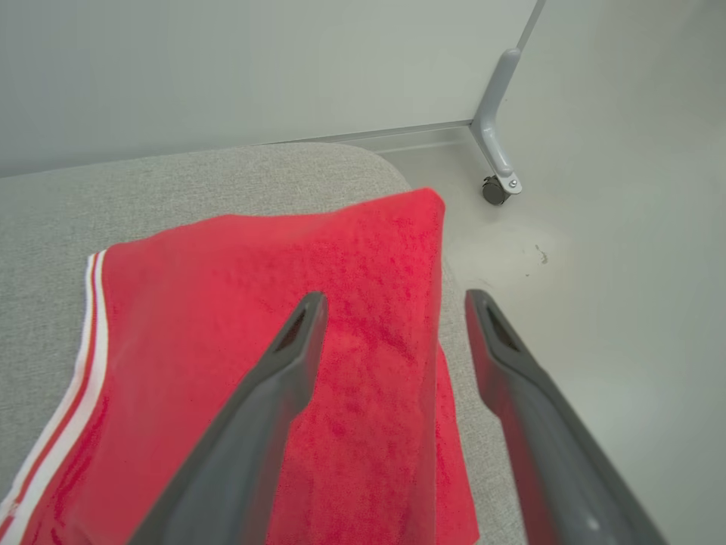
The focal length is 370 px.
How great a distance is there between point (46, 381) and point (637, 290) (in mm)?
809

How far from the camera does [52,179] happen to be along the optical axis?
295 mm

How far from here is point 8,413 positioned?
20.9cm

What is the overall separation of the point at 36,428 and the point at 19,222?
153 millimetres

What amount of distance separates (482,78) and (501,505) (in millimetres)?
709

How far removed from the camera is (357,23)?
0.517 meters

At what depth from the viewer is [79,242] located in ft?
0.874

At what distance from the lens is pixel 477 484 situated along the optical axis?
9.34 inches

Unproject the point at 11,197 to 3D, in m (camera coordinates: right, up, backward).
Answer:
(-0.266, 0.057, -0.282)

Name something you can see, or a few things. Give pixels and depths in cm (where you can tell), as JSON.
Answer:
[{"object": "small wheel", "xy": [498, 188]}, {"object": "pale floor", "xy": [653, 319], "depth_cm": 62.8}]

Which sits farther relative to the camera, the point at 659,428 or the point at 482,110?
the point at 482,110

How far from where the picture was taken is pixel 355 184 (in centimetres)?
33.3

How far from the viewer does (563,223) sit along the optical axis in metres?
0.704

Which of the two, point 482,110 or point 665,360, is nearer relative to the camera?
point 665,360

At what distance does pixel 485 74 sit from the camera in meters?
0.693

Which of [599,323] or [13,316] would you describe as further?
[599,323]

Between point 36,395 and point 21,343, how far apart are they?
0.118ft

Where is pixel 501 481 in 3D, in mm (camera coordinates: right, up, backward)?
(91, -139, -242)
